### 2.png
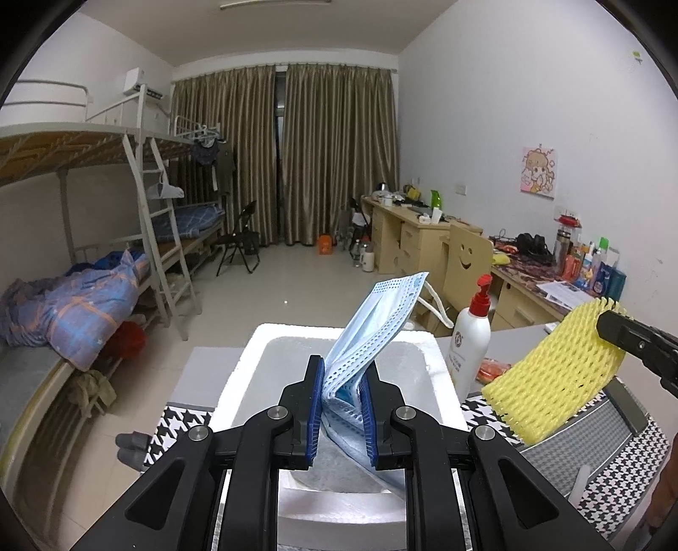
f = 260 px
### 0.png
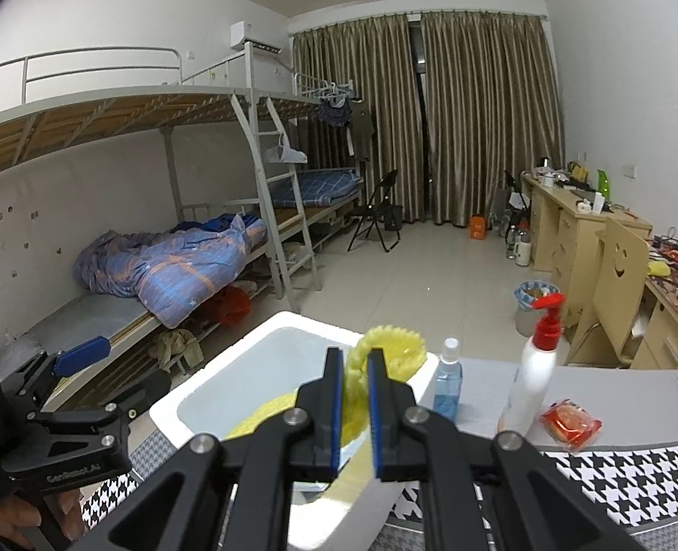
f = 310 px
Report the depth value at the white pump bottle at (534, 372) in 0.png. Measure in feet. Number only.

0.8

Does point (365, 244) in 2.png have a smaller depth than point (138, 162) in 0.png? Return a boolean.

false

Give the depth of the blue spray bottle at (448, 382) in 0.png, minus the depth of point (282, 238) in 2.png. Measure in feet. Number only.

-11.4

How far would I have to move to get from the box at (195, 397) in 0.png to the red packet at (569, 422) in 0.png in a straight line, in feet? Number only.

1.4

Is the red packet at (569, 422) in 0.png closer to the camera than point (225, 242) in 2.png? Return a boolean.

true

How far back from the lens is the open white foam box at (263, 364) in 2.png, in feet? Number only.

0.7

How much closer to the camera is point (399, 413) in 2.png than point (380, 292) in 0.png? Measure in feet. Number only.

6.9

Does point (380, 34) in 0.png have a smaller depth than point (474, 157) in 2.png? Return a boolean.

false

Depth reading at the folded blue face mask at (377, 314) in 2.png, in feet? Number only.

0.5

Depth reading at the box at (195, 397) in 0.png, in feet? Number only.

0.7

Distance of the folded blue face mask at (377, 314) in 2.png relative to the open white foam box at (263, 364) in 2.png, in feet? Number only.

0.4

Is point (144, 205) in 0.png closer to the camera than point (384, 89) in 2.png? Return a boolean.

true

